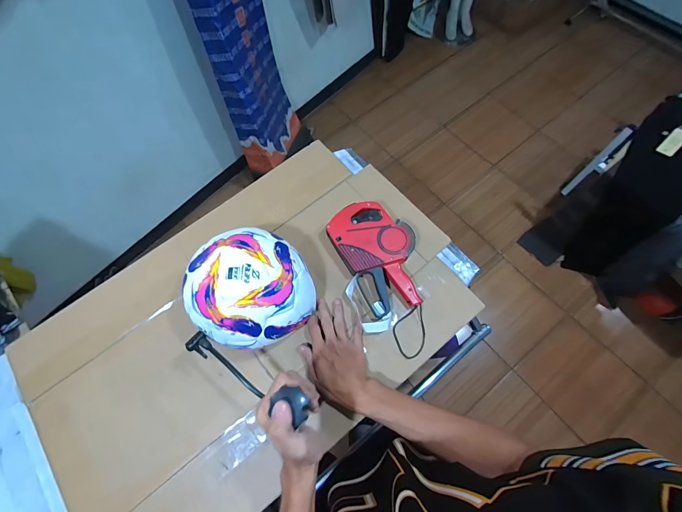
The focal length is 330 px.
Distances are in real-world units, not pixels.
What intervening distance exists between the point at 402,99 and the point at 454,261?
1.807m

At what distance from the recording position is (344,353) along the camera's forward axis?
54.9cm

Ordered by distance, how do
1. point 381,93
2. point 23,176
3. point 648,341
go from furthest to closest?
1. point 381,93
2. point 648,341
3. point 23,176

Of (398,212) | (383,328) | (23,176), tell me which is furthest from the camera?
(23,176)

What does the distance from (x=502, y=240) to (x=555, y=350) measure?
0.634 m

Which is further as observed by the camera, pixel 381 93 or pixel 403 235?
pixel 381 93

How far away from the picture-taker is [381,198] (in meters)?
0.699

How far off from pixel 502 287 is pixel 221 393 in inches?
64.85

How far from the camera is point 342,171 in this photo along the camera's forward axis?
2.398ft

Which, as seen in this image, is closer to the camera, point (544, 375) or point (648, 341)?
point (648, 341)

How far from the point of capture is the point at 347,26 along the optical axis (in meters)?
1.842

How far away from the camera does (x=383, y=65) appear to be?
2187 millimetres

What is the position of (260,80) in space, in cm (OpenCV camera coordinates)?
(-37.4, -81.6, 152.0)

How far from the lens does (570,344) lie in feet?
5.399

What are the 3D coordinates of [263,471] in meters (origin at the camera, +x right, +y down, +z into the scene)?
(-0.125, 0.344, 0.517)

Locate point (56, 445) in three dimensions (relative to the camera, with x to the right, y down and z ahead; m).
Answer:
(-0.479, 0.319, 0.535)

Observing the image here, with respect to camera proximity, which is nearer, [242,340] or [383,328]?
[242,340]

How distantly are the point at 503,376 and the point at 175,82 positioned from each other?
2006mm

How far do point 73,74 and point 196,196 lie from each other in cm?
72.0

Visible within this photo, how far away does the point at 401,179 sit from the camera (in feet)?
6.320

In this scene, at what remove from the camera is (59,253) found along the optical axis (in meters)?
1.457

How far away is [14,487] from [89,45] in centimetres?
150.1

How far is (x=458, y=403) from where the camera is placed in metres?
1.579
